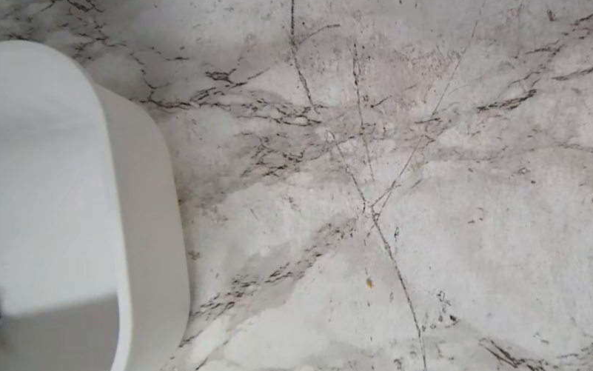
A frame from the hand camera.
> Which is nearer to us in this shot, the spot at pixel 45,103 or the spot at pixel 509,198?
The closer one is the spot at pixel 509,198.
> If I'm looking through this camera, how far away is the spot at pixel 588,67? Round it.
Roughly 22 cm from the viewpoint.
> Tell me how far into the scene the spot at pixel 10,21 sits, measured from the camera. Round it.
Maybe 35 cm.
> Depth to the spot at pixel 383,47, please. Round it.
I'd say 26 cm.
